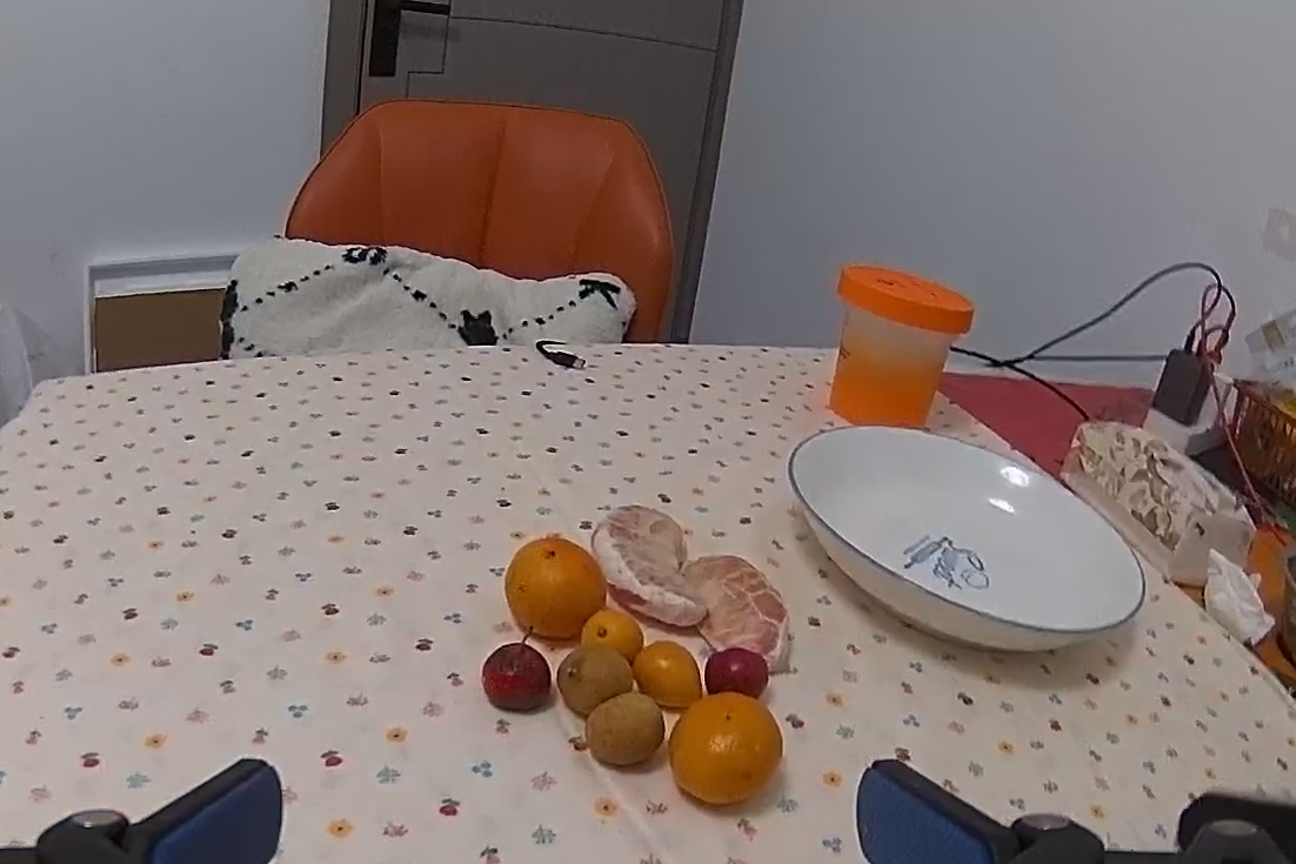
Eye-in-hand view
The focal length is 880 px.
- Treating the image as a 2D array with row 0 at the bottom, is the small brown round fruit at (626, 727) in a lower-numbered row than the orange-lidded cup?
= yes
- After exchanging the positions of the orange-lidded cup and the small brown round fruit at (626, 727), would the camera see the small brown round fruit at (626, 727) as the more distant of the two?
= yes
- Turning the image 90 degrees counterclockwise, in which half would the orange-lidded cup land, top or bottom?
= top
- Suppose scene points in front of the lens get negative z values. Which object's z is the maximum of the two, the orange-lidded cup or the small brown round fruit at (626, 727)?
= the small brown round fruit
- If the orange-lidded cup were moved slightly rightward in the frame, would it get farther from the small brown round fruit at (626, 727) in the image?
= yes
- If x were measured rightward from the left edge, which of the tissue box at (1174, 514) and the image centre would have the higher x, the object or the centre?
= the object
